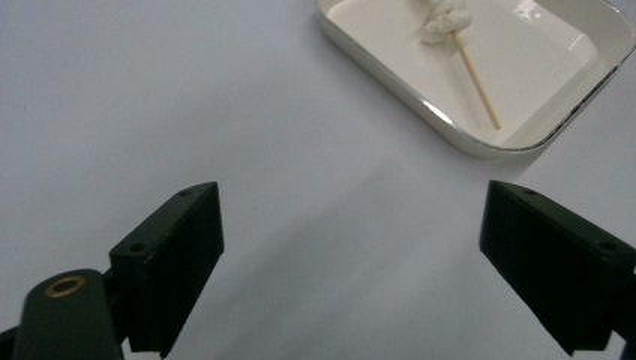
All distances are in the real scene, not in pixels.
Judging from the image, how far is the spot at (509, 272) from the spot at (555, 38)? Roughly 19 centimeters.
What is the depth value of the skewer @ (476, 74)? Roughly 19 centimeters.
Kindly provide the distance between the spot at (5, 147) and the dish @ (479, 141). Roughly 22 centimeters.
Is the spot at (507, 209) further away from the camera than the dish @ (479, 141)? Reply YES or NO. NO.
Which is at less depth: the spot at (366, 341) or the spot at (509, 272)? The spot at (509, 272).
Which is nearer in depth, the spot at (555, 38) or the spot at (254, 171)? The spot at (254, 171).
7.4 centimeters — is the spot at (345, 51) closer than that to the camera? Reply YES or NO. NO.
Is the spot at (5, 147) less than 36 centimeters away from where the picture was taken? Reply YES or NO. YES.
